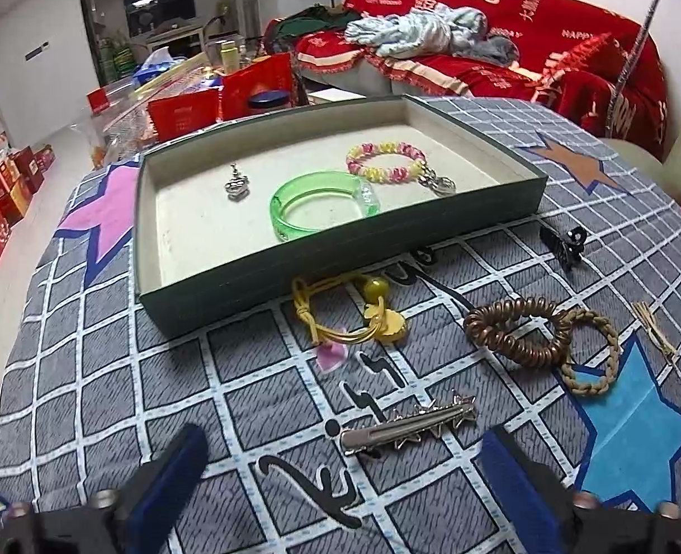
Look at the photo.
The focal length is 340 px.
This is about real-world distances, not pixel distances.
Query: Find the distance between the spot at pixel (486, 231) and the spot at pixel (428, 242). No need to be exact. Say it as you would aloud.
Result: five centimetres
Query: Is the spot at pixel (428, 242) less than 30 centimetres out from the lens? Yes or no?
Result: yes
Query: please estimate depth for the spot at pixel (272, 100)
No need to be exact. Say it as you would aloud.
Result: sixty-five centimetres
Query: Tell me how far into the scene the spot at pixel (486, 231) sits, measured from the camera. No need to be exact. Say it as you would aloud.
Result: twenty-three centimetres
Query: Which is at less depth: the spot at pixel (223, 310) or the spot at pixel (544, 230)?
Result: the spot at pixel (223, 310)
